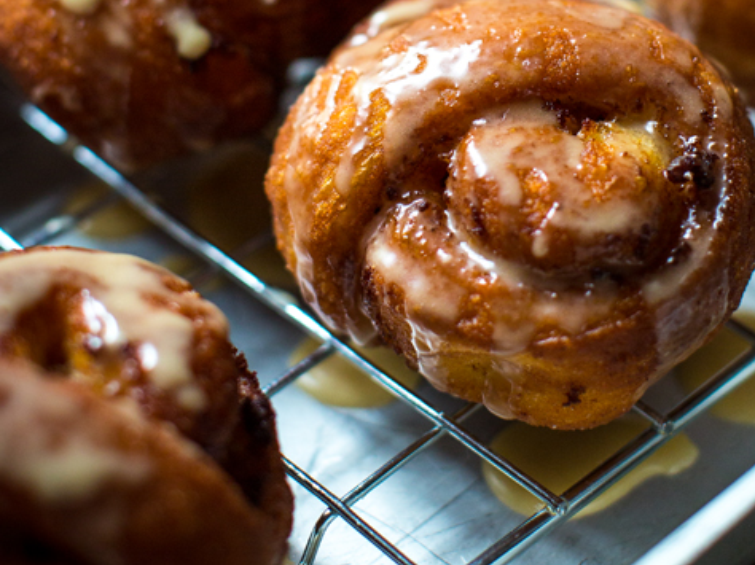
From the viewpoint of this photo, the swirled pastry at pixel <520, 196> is 15.0 in away.
